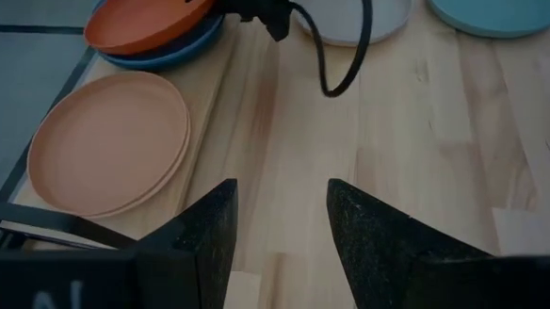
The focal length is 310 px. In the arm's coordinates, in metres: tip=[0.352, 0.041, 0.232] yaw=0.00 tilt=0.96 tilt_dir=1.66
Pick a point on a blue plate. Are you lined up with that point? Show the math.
Blue plate: at (175, 54)
Where the gripper would land, going straight down: (302, 294)
Error right in the picture ≈ -0.138 m
Error up in the picture ≈ 0.266 m
Picture right, in the arm's axes = (cos(yaw), sin(yaw)) = (cos(0.00), sin(0.00)) = (1.000, 0.000)
Picture up, in the arm's axes = (-sin(yaw), cos(yaw)) = (0.000, 1.000)
Move = error right · picture right + error up · picture up = -0.138 · (1.000, 0.000) + 0.266 · (0.000, 1.000) = (-0.138, 0.266) m
Goal = tip + move = (0.352, 0.041) + (-0.138, 0.266) = (0.214, 0.307) m
Distance to move = √((-0.138)² + 0.266²) = 0.300 m
Lined up (within 0.02 m)? 0.300 ≥ 0.02, so no
